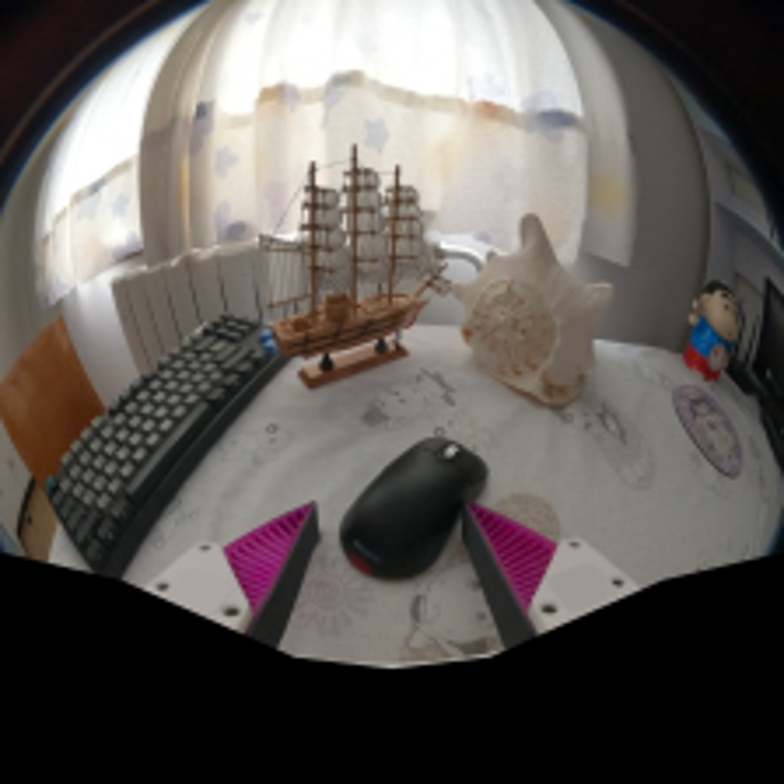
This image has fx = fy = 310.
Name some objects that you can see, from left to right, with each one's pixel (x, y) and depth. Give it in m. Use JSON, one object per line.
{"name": "white radiator", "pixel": [159, 306], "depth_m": 0.577}
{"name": "wooden model sailing ship", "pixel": [358, 271], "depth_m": 0.280}
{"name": "black computer mouse", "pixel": [407, 512], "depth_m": 0.178}
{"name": "large white seashell", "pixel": [530, 323], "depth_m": 0.298}

